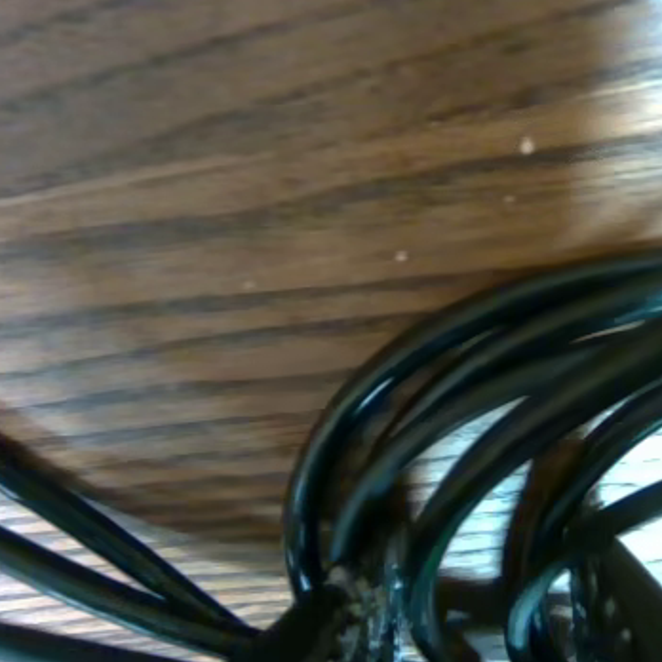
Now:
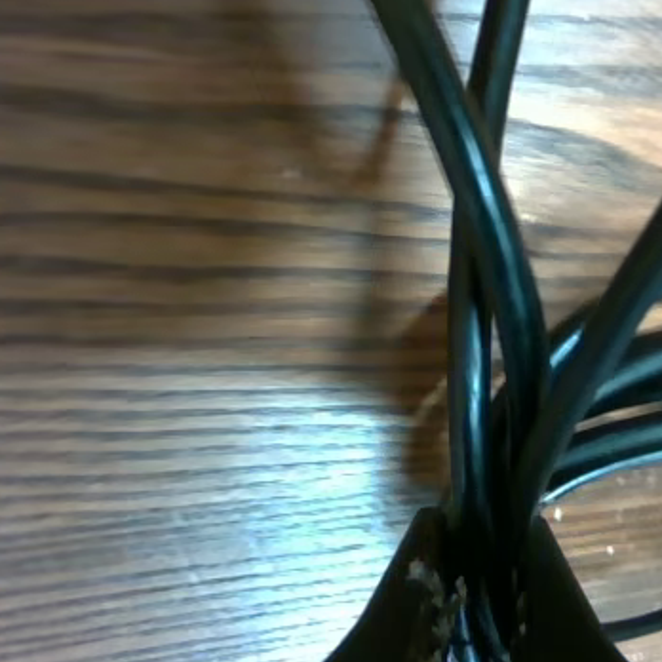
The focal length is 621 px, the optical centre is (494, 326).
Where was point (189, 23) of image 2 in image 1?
[259, 121]
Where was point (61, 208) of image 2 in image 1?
[189, 339]
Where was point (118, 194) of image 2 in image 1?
[237, 317]
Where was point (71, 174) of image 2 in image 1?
[189, 305]
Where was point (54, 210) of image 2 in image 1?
[183, 342]
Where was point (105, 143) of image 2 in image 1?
[211, 268]
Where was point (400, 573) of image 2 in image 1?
on the gripper
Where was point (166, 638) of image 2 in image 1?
out of view
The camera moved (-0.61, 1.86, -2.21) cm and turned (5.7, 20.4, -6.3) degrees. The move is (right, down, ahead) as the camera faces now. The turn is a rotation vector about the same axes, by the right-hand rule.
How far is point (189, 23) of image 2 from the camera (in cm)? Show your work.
In image 1: (259, 121)
Lens distortion: small
With the camera's turn undone = (259, 121) rotated by (-5.7, -20.4, 6.3) degrees = (-4, 108)
Disparity in x = -4 - 189 = -193 px
Pixels from centre = -4 - 494 = -498 px
Depth = (focal length * move right - pixels from centre * move ahead) / disparity = (621 * (-0.61) - (-498) * (-2.21)) / (-193) = (-378.81 - 1100.58) / (-193) = -1479.39 / (-193) = 7.7 cm
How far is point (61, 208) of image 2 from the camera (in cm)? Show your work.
In image 1: (189, 339)
Lens distortion: small
With the camera's turn undone = (189, 339) rotated by (-5.7, -20.4, 6.3) degrees = (-168, 356)
Disparity in x = -168 - 61 = -229 px
Pixels from centre = -168 - 494 = -662 px
Depth = (focal length * move right - pixels from centre * move ahead) / disparity = (621 * (-0.61) - (-662) * (-2.21)) / (-229) = (-378.81 - 1463.02) / (-229) = -1841.83 / (-229) = 8.0 cm
